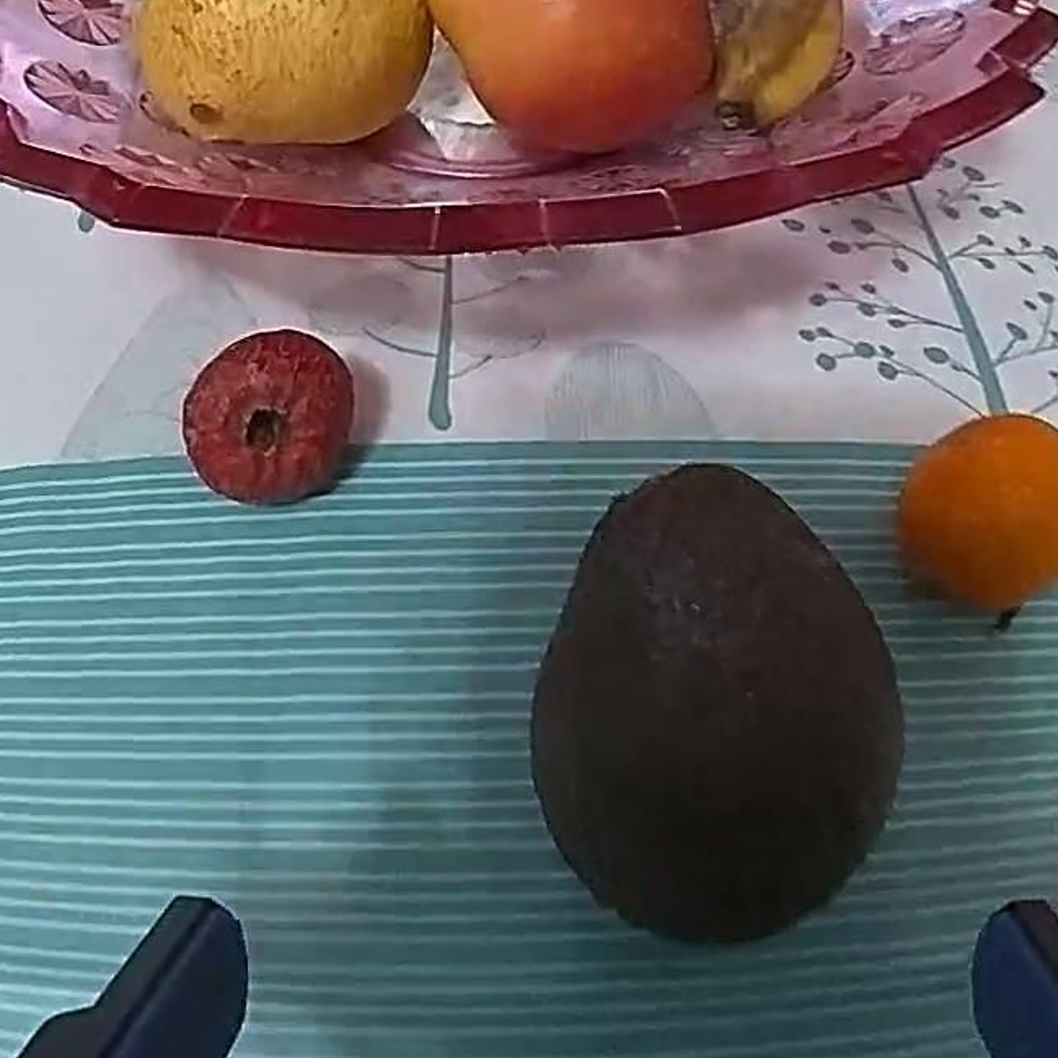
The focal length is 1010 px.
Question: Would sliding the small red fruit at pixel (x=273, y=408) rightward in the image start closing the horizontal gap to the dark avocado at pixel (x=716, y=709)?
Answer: Yes.

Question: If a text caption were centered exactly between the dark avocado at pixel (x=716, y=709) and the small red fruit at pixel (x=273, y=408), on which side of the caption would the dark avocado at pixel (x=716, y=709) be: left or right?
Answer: Right.

